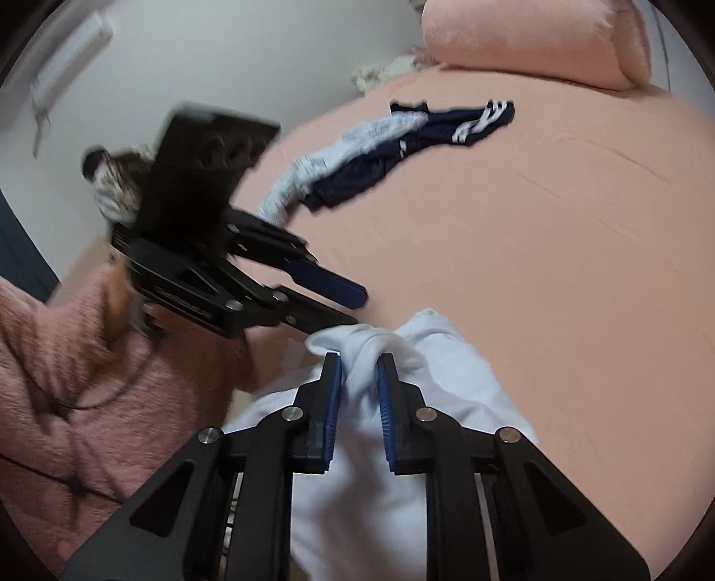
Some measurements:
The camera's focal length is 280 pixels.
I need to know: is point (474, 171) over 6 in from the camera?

Yes

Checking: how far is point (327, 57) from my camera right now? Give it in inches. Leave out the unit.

60.3

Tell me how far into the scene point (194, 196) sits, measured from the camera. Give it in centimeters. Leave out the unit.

13.6

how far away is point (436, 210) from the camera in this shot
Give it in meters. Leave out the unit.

0.297

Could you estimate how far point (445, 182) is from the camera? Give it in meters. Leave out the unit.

0.324

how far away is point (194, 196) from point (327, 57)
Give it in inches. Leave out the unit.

88.2

